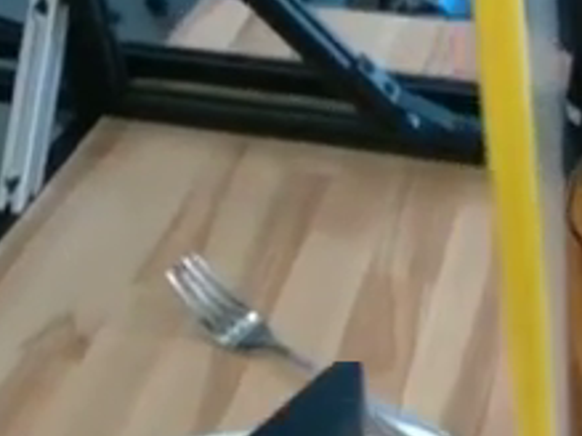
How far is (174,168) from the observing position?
0.605 metres

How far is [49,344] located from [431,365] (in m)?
0.212

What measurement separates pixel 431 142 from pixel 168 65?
0.215m

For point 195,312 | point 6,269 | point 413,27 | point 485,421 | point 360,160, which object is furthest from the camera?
point 413,27

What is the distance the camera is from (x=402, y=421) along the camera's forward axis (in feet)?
1.403

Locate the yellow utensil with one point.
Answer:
(503, 187)

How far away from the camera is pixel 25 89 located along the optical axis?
1.968 feet

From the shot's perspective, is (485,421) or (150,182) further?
(150,182)

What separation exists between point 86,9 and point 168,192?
134mm

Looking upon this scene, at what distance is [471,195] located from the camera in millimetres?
556

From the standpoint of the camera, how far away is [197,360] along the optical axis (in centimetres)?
47.7

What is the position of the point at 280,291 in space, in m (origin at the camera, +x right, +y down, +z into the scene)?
(-0.004, 0.043, 0.510)

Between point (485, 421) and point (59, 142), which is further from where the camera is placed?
point (59, 142)

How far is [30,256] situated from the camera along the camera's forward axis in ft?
1.820

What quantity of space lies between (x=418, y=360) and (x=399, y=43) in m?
0.311

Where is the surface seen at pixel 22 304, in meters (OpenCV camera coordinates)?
(-0.152, 0.051, 0.524)

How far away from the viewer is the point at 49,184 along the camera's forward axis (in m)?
0.606

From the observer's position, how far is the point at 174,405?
17.95 inches
